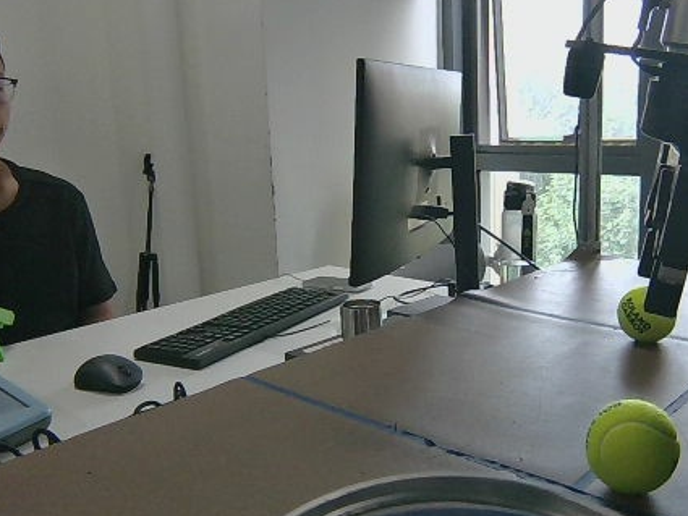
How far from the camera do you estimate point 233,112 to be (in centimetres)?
248.5

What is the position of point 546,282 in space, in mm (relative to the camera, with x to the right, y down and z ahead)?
(326, 39, 1195)

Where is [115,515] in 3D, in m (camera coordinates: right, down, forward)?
(-0.166, 0.188, 0.560)

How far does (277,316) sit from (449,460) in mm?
791

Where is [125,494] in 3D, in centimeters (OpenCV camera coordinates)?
(-16.8, 18.3, 59.2)

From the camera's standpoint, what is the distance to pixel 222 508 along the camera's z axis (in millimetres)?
561

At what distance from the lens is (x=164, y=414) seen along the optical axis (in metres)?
0.74

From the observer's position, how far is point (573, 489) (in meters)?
0.55

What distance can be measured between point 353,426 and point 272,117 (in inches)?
72.52

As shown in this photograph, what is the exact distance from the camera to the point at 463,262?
126.8cm

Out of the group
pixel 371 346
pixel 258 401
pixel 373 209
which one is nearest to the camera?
pixel 258 401

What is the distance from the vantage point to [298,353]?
1.00 meters

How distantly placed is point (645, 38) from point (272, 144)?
1994mm

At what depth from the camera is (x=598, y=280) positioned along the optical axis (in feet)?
3.91

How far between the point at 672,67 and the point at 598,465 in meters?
0.28

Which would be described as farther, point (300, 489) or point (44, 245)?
point (44, 245)

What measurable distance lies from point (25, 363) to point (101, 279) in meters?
0.41

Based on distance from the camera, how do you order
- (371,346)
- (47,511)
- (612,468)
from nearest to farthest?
(612,468), (47,511), (371,346)

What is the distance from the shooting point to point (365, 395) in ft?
2.51

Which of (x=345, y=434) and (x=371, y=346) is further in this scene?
(x=371, y=346)

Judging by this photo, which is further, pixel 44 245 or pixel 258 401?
pixel 44 245

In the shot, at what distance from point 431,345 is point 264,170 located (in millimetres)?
1625

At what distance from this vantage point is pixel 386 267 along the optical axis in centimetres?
114.9
